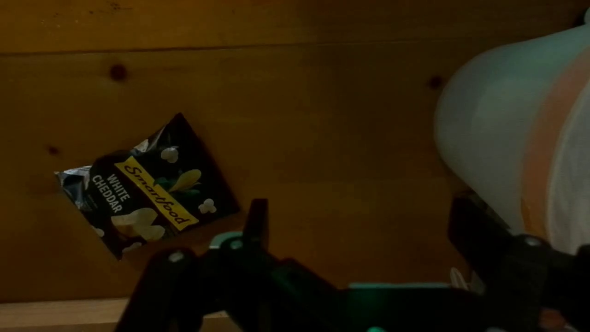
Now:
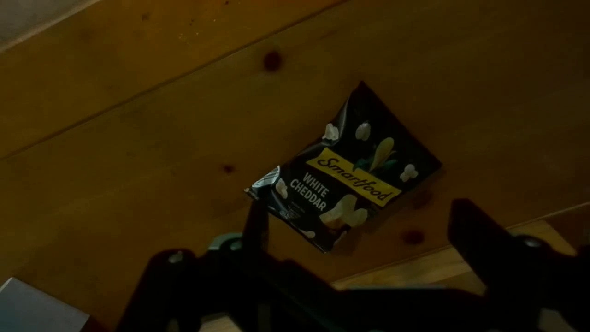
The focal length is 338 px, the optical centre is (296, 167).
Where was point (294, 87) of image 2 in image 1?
[131, 100]
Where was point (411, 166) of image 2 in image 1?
[211, 201]
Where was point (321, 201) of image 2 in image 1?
[118, 203]
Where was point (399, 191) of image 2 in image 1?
[196, 220]
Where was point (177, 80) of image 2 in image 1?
[28, 56]
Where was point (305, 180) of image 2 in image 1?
[109, 179]
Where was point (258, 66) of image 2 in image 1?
[105, 72]
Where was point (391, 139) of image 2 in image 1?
[199, 171]
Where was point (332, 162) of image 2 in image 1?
[136, 171]
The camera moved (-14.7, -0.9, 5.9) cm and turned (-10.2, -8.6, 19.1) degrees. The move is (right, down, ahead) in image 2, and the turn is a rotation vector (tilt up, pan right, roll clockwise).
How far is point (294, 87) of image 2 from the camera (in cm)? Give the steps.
In image 1: (131, 100)
Lens distortion: small
With the camera's turn undone = (131, 100) rotated by (10.2, 8.6, -19.1) degrees = (163, 91)
Parallax in x = 163 − 294 = -131 px
Pixels from centre = 163 − 296 = -133 px
Depth = (focal length × move right − pixels from centre × move ahead) / parallax = (338 × (-14.7) − (-133) × 5.9) / (-131) = (-4968.6 − (-784.7)) / (-131) = -4183.9 / (-131) = 31.9 cm
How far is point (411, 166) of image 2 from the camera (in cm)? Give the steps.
In image 1: (211, 201)
Lens distortion: small
With the camera's turn undone = (211, 201) rotated by (10.2, 8.6, -19.1) degrees = (268, 158)
Parallax in x = 268 − 411 = -143 px
Pixels from centre = 268 − 296 = -28 px
Depth = (focal length × move right − pixels from centre × move ahead) / parallax = (338 × (-14.7) − (-28) × 5.9) / (-143) = (-4968.6 − (-165.2)) / (-143) = -4803.4 / (-143) = 33.6 cm
